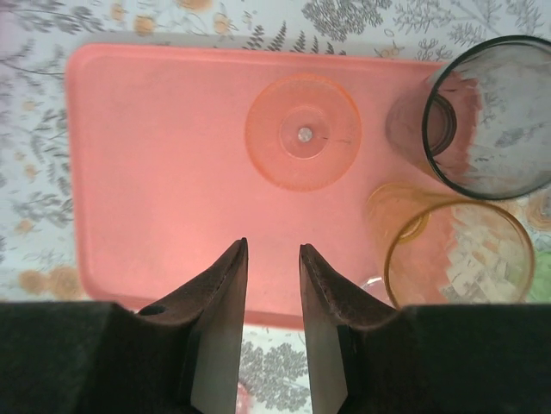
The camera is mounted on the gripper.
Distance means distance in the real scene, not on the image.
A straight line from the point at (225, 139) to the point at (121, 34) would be 5.4 in long.
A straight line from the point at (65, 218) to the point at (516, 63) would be 16.3 in long.
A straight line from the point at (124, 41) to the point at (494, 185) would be 12.9 in long.
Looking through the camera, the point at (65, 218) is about 14.4 in away.
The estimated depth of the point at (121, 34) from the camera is 12.4 in.
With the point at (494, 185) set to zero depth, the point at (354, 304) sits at -4.4 in.
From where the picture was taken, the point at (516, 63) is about 7.0 in away.
